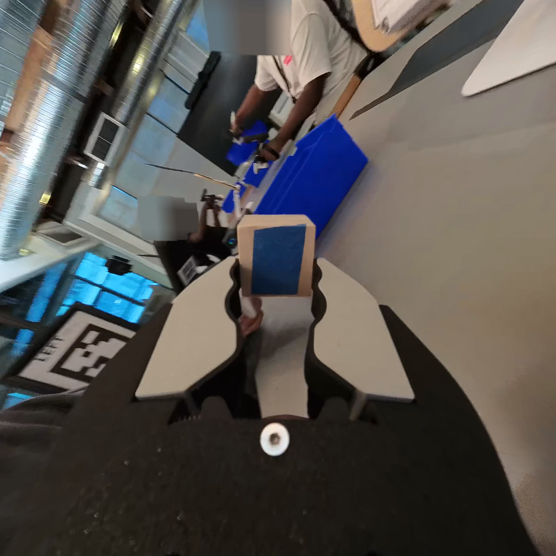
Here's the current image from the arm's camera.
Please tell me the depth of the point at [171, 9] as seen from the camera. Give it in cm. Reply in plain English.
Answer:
Measured from the camera, the point at [171, 9] is 326.3 cm away.
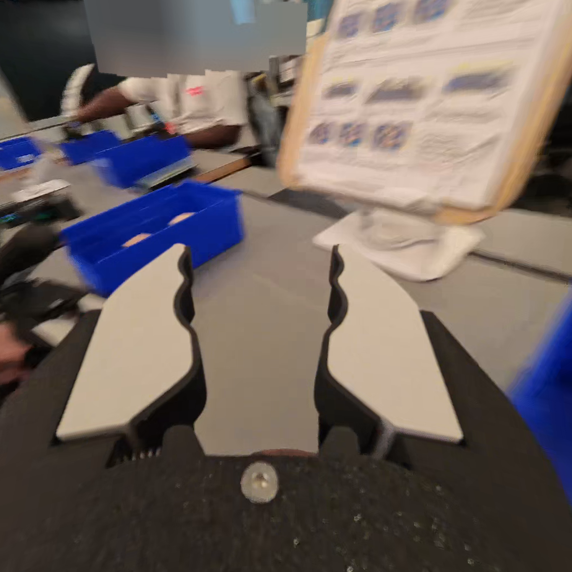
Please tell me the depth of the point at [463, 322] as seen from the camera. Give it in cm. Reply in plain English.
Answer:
Measured from the camera, the point at [463, 322] is 38.6 cm away.
